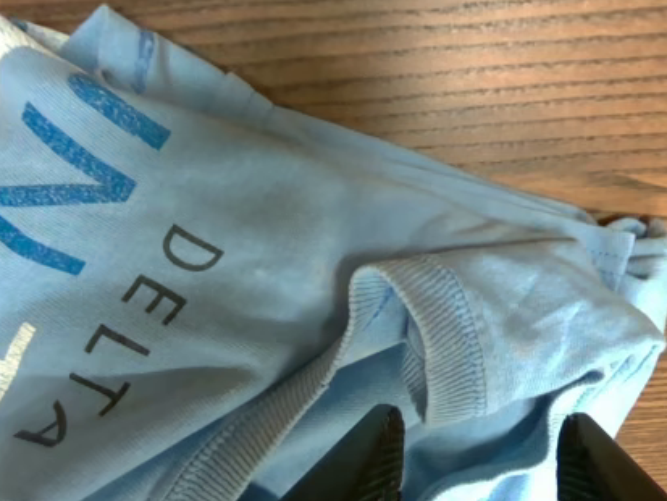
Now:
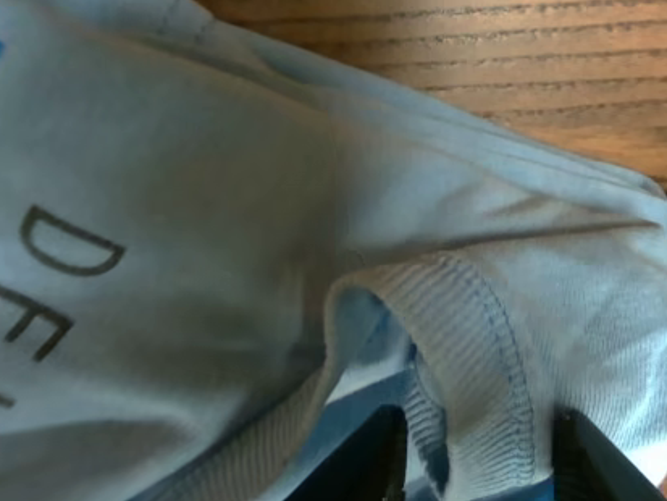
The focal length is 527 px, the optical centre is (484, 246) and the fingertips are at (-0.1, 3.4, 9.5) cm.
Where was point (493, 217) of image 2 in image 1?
[459, 234]
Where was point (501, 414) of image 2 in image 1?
[462, 361]
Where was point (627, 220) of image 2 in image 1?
[555, 237]
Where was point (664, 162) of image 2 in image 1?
[595, 198]
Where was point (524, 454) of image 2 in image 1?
[478, 390]
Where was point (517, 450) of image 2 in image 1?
[474, 386]
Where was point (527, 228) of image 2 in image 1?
[482, 242]
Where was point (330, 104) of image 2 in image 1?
[351, 159]
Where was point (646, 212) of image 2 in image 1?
[572, 232]
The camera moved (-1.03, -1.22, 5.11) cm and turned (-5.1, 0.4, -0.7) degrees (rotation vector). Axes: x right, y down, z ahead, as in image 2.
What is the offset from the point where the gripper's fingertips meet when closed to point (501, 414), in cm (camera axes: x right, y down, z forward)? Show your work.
Match in image 1: (462, 361)
Lens distortion: small
Without the rotation = (462, 361) rotated by (5.1, -0.4, 0.7) degrees = (458, 312)
Disparity in y = 312 - 414 = -102 px
Pixels from centre = 312 - 246 = 66 px
Depth = (focal length * move down - pixels from centre * move ahead) / disparity = (527 * (-1.22) - 66 * 5.11) / (-102) = (-642.94 - 337.26) / (-102) = -980.2 / (-102) = 9.6 cm
Right of the camera = (x - centre x) * depth / focal length = (501 - 484) * 9.6 / 527 = 0.3 cm
Down from the camera = (y - centre y) * depth / focal length = (414 - 246) * 9.6 / 527 = 3.1 cm
From the fingertips = (right, down, depth) - fingertips = (0.3, 3.1, 9.6) - (-0.1, 3.4, 9.5) = (0.4, -0.3, 0.1) cm
Is that point where the fingertips would close? yes
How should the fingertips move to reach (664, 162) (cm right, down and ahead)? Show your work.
Match in image 1: (595, 198)
Lens distortion: small
Without the rotation = (595, 198) rotated by (5.1, -0.4, 0.7) degrees = (593, 152)
Disparity in x = 593 - 664 = -71 px
Pixels from centre = 593 - 484 = 109 px
Depth = (focal length * move right - pixels from centre * move ahead) / disparity = (527 * (-1.03) - 109 * 5.11) / (-71) = (-542.81 - 556.99) / (-71) = -1099.8 / (-71) = 15.5 cm
Right of the camera = (x - centre x) * depth / focal length = (664 - 484) * 15.5 / 527 = 5.3 cm
Down from the camera = (y - centre y) * depth / focal length = (162 - 246) * 15.5 / 527 = -2.5 cm
From the fingertips = (right, down, depth) - fingertips = (5.3, -2.5, 15.5) - (-0.1, 3.4, 9.5) = (5.4, -5.9, 6.0) cm
Is that point where the fingertips would close? no
